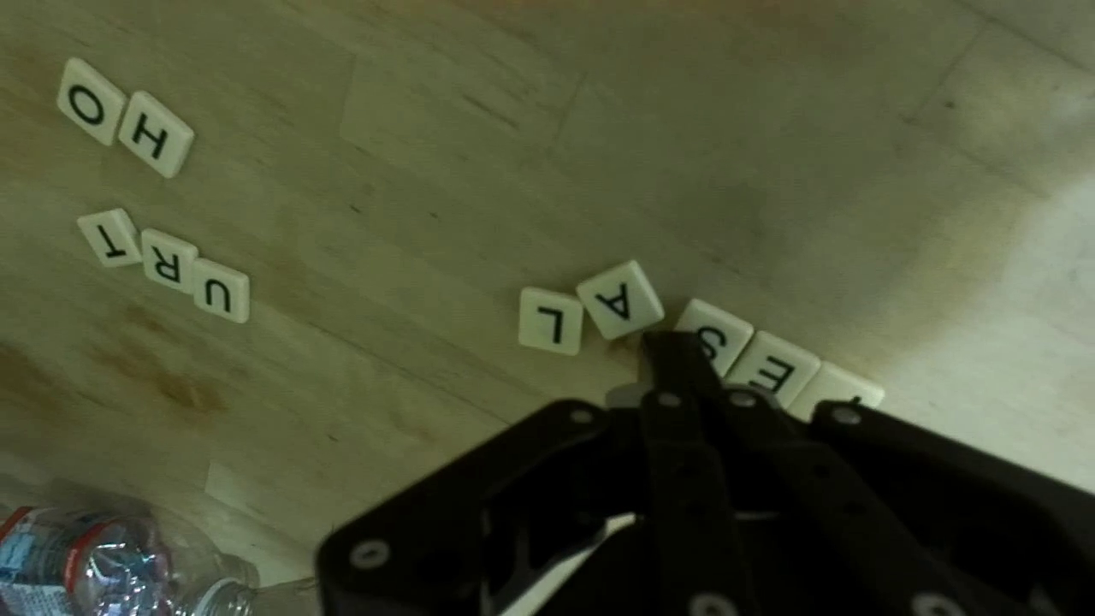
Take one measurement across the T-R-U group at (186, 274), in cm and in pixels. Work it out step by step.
Real size ≈ 6.4 cm
Edges: (78, 219), (249, 306)
Size in pixels = √((249 - 78)² + (306 - 219)²) = 192 px
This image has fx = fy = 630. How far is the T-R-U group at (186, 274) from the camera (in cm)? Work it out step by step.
Depth = focal length · real size / size in pixels = 630 · 6.4 / 192 = 21.0 cm
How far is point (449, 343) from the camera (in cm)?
20.1
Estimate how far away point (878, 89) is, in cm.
13.6
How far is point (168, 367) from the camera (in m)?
0.241
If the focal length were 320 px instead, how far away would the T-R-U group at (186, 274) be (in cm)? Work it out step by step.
Depth = focal length · real size / size in pixels = 320 · 6.4 / 192 = 10.7 cm
